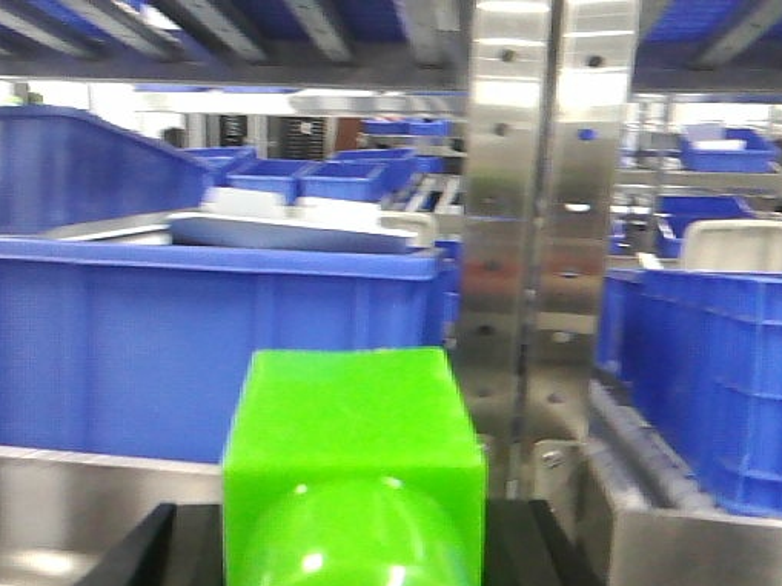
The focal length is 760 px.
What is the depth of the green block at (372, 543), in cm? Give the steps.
Actual size ≈ 3.2 cm
Edges: (223, 545), (483, 542)
Size in the image = sqrt((483 - 223)^2 + (545 - 542)^2) = 260 px
Depth = focal length * actual size / size in the image = 760 * 3.2 / 260 = 9.4 cm
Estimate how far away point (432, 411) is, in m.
0.104
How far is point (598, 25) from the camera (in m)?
0.538
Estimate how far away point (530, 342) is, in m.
0.577
